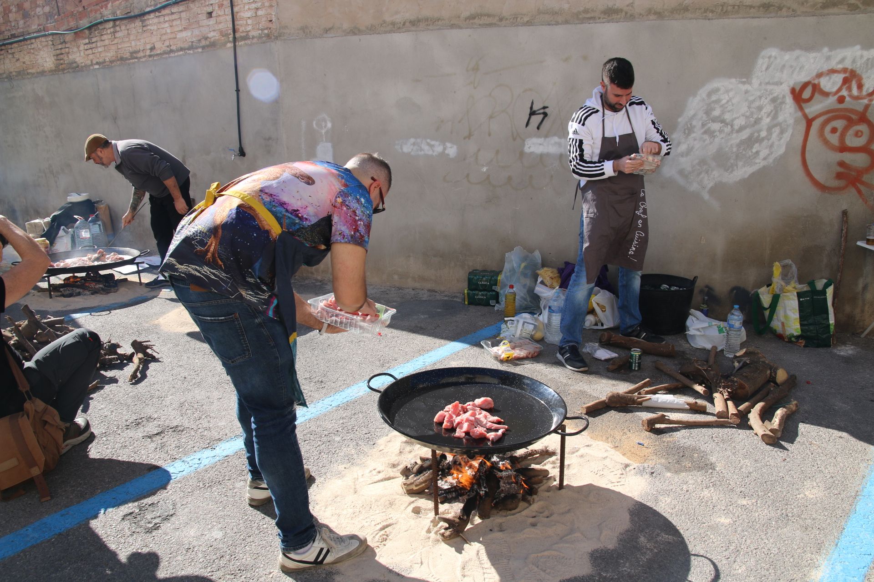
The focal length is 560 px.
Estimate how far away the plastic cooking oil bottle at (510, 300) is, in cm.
604.7
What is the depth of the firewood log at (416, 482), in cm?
307.0
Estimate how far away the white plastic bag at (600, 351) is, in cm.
498.8
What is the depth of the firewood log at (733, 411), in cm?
378.1
